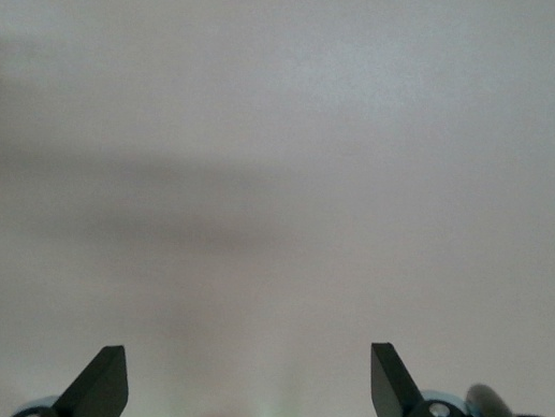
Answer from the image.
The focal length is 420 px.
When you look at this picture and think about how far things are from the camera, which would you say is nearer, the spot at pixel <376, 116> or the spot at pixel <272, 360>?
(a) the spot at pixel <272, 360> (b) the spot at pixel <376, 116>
(b)
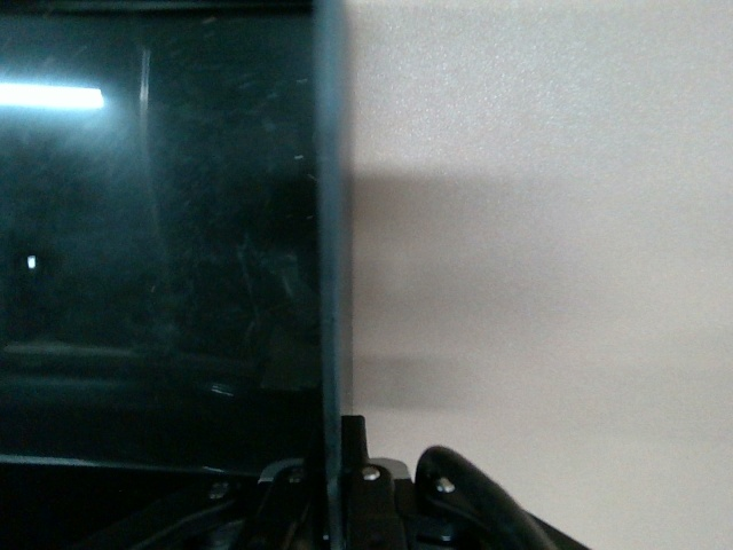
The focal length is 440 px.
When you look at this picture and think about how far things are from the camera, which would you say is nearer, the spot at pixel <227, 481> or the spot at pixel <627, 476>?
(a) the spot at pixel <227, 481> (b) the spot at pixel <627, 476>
(a)
